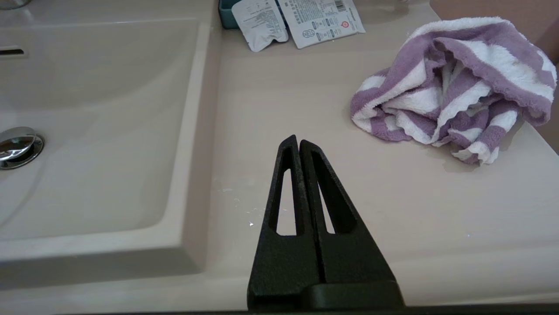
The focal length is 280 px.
[INFO] nearer to lens (the spot at pixel (391, 23) / the crumpled purple-and-white striped towel at pixel (454, 83)): The crumpled purple-and-white striped towel at pixel (454, 83).
[INFO] camera-to-spot at pixel (50, 232) distance: 29 cm.
[INFO] the counter at pixel (305, 109) depth estimate: 33 cm.
